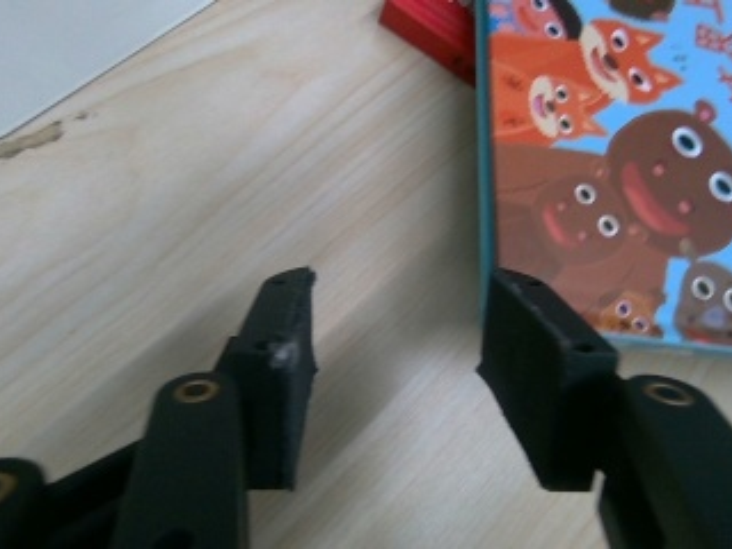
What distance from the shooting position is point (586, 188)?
0.128 meters

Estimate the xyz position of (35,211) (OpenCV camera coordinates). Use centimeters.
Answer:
(-8.5, -1.6, 12.5)

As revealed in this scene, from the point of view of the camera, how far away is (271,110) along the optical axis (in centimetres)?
15.0

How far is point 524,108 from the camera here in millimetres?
132

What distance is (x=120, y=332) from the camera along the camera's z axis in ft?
0.402

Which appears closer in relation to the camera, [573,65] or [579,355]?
[579,355]

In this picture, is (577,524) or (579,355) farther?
(577,524)

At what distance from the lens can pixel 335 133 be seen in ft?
0.502

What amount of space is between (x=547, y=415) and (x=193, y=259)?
0.316 feet

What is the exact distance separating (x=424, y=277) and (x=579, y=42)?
0.082 metres

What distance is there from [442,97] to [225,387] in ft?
0.433

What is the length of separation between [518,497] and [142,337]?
0.357ft

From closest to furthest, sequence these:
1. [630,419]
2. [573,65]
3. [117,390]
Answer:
[630,419], [117,390], [573,65]

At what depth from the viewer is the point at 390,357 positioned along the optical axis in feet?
0.454

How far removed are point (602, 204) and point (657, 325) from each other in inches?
1.29

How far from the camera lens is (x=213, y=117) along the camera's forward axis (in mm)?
144

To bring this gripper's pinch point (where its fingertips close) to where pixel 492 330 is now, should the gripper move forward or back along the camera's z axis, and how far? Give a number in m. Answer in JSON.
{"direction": "back", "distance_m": 0.019}

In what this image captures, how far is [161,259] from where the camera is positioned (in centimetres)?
13.0

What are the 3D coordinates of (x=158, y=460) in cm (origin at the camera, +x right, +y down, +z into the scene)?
(-2.3, 2.1, 5.5)

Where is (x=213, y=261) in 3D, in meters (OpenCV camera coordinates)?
(-0.041, -0.003, 0.133)

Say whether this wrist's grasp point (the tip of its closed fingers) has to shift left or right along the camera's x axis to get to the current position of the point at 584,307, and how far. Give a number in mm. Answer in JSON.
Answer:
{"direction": "right", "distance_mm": 44}

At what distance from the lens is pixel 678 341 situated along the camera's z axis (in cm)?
12.2

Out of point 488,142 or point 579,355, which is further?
point 488,142

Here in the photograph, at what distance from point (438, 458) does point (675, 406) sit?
79 mm

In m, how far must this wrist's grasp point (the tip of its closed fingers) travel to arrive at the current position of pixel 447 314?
0.036

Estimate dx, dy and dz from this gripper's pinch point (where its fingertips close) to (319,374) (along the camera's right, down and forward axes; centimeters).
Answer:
(-2.0, 1.9, 1.8)

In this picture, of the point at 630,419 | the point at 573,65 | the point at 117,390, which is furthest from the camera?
the point at 573,65
